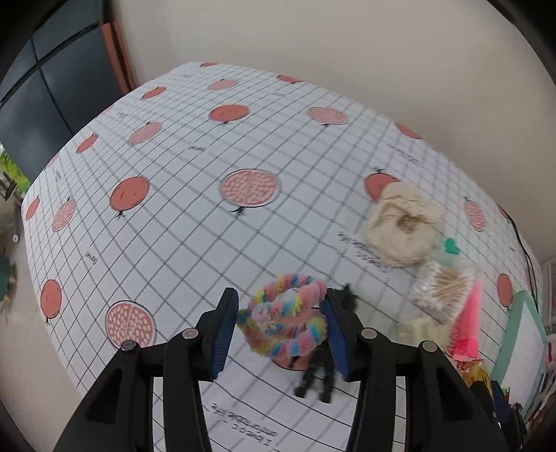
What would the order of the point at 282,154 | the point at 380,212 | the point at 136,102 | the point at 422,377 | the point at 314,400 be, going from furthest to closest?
the point at 136,102, the point at 282,154, the point at 380,212, the point at 314,400, the point at 422,377

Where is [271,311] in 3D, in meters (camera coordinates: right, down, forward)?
(-0.003, 0.037, 0.105)

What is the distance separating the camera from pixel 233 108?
1.085 feet

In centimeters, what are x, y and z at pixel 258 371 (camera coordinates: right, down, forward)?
(-1.7, 11.7, 16.3)

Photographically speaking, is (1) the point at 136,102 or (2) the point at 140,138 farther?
(1) the point at 136,102

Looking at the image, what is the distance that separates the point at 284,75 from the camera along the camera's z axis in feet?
1.33

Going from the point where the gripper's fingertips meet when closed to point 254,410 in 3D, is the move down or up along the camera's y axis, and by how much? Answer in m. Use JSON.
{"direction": "down", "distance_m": 0.119}

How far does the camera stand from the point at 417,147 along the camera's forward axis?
30.8 cm

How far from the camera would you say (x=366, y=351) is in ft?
0.22

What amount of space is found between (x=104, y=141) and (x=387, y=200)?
0.52 meters

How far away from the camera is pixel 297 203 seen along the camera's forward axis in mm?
239

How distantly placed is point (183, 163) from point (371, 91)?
44.2 cm

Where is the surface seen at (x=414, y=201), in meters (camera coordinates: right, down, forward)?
(0.147, -0.040, 0.193)

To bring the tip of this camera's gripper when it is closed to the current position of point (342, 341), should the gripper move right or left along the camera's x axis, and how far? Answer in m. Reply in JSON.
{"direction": "right", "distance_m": 0.026}

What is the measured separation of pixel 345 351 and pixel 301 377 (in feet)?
0.40

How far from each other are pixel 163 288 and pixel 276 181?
177 millimetres

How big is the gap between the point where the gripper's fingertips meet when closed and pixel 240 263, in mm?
85

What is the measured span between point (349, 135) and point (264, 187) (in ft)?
0.58

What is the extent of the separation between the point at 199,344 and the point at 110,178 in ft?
1.09

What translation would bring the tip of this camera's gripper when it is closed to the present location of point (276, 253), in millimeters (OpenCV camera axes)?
(-1, -20, 82)

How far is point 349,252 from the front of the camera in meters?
0.21

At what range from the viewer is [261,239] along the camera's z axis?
0.22 m

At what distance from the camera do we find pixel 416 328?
151mm

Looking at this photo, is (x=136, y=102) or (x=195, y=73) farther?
(x=195, y=73)

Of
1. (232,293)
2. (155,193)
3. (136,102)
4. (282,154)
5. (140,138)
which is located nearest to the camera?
(232,293)

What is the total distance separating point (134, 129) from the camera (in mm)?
314
